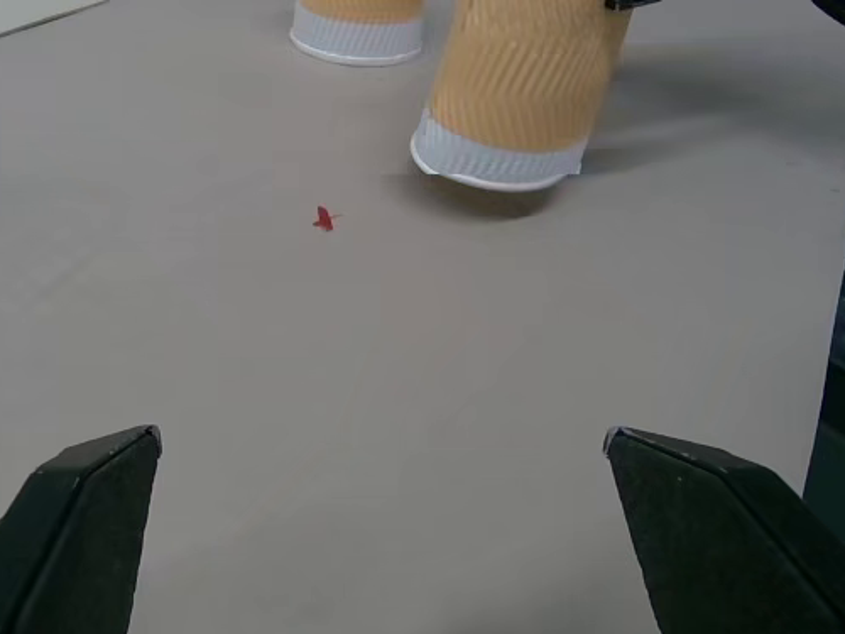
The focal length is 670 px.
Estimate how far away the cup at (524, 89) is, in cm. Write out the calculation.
True size ≈ 5.8 cm
Edges: (442, 63), (596, 113)
Apparent size = √((596 - 442)² + (113 - 63)²) = 162 px
Distance = focal length × true size / apparent size = 670 × 5.8 / 162 = 24.0 cm
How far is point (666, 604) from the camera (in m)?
0.086
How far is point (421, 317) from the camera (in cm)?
21.5
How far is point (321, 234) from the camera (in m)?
0.241
